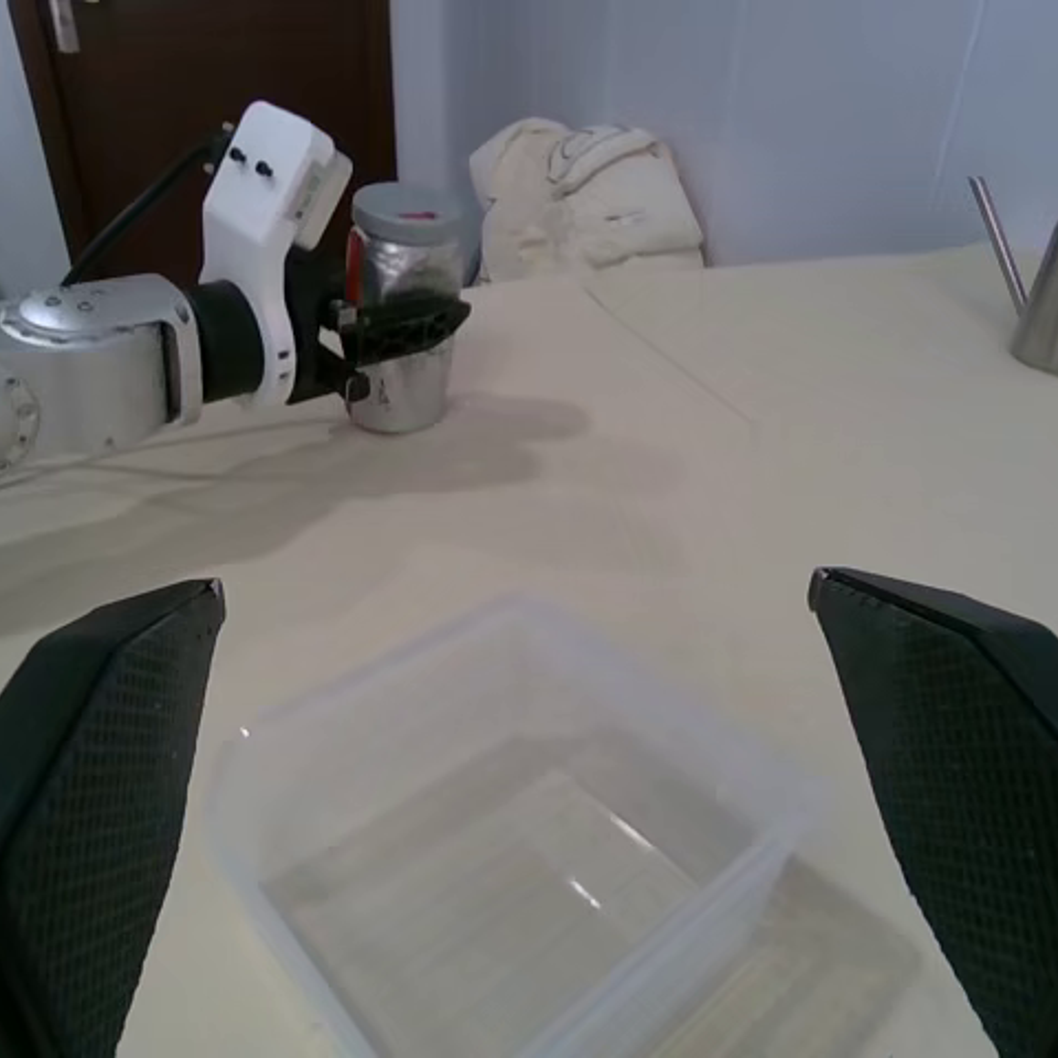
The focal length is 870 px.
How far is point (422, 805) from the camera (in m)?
0.247
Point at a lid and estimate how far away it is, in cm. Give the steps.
Pixel: (408, 214)
Edges: (352, 205), (459, 222)
Size in the image = sqrt((459 - 352)**2 + (222 - 205)**2) = 108 px
Physical size ~ 4.6 cm
Distance = focal length * physical size / size in the image = 870 * 4.6 / 108 = 37.1 cm
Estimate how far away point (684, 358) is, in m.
0.524
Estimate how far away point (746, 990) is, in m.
0.198
